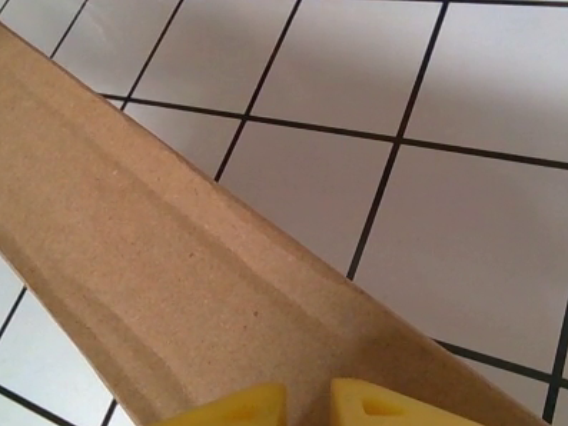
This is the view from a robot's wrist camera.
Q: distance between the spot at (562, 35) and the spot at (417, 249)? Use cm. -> Close to 14.3 centimeters.
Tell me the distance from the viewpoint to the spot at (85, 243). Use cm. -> Around 13.4 centimeters.
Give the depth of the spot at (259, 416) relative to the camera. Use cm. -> Looks like 7.7 centimeters.
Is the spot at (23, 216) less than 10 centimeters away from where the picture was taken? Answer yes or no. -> No
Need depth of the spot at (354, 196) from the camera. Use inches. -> Approximately 11.8 inches.
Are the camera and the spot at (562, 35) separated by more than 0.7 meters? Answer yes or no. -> No
